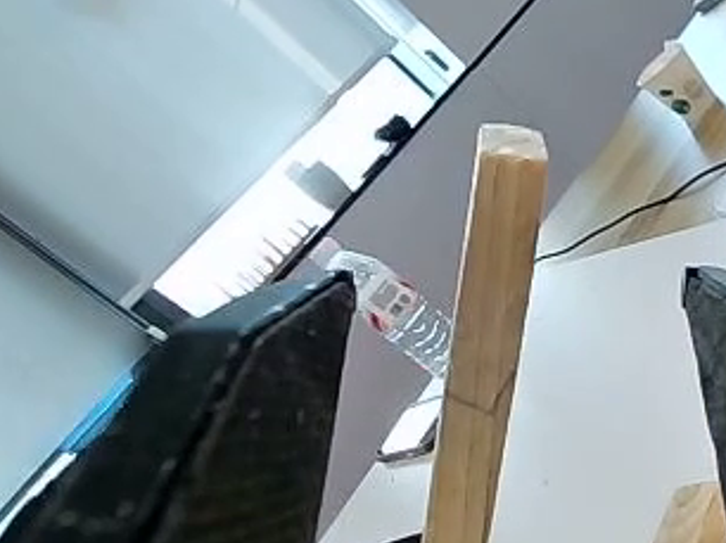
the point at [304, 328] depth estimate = 8.4 centimetres.
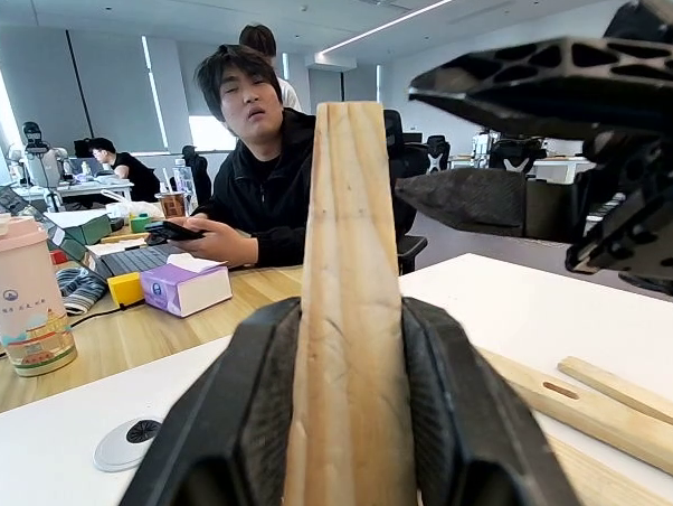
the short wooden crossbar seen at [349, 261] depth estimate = 9.5 centimetres.
